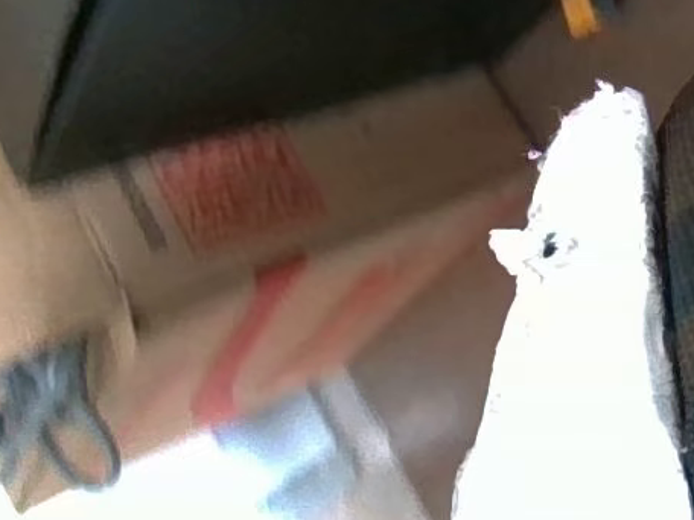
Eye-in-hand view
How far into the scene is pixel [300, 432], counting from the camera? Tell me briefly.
About 796 mm.
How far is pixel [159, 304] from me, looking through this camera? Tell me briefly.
409 mm or so.
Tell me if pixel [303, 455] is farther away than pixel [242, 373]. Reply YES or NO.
YES
